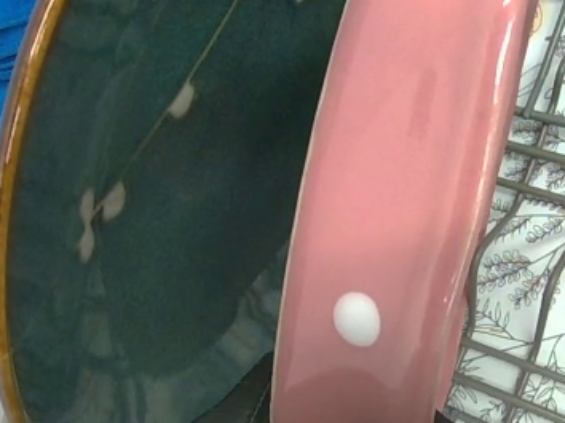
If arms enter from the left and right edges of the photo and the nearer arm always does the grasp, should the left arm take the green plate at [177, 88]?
yes
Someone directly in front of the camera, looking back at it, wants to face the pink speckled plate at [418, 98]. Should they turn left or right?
left
